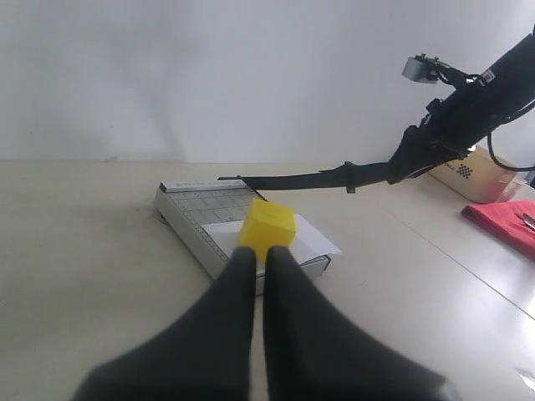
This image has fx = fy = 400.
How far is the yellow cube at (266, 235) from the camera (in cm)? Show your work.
Actual span ≈ 8.0 cm
Edges: (258, 259), (278, 205)
Apparent span = √((278 − 258)² + (259 − 205)²) = 58 px
Depth = focal length × actual span / apparent span = 400 × 8.0 / 58 = 55.2 cm
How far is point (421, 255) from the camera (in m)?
0.818
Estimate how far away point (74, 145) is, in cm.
65.5
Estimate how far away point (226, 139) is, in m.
0.841
